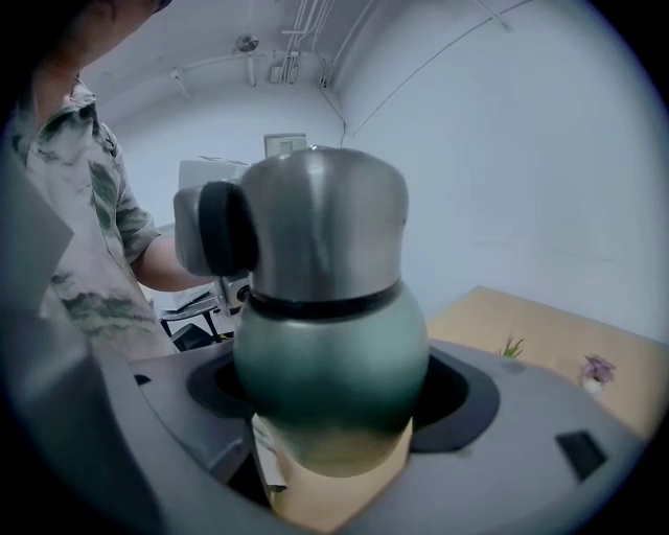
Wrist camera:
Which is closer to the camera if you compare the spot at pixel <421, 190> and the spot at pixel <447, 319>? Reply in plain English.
That would be the spot at pixel <447, 319>.
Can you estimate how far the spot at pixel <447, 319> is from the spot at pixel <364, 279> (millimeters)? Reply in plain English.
About 598 millimeters.
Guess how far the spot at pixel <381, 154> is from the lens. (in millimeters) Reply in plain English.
It's roughly 1182 millimeters from the lens.
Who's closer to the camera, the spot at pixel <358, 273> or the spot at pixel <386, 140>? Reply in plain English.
That's the spot at pixel <358, 273>.
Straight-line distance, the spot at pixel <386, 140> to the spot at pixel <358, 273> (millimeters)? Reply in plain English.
About 1483 millimeters apart.
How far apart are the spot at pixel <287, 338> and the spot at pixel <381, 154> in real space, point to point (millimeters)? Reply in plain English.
It comes to 1546 millimeters.
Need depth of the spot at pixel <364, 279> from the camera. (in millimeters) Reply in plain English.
Its depth is about 88 millimeters.
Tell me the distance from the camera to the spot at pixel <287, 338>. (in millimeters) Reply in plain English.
It's roughly 82 millimeters from the lens.
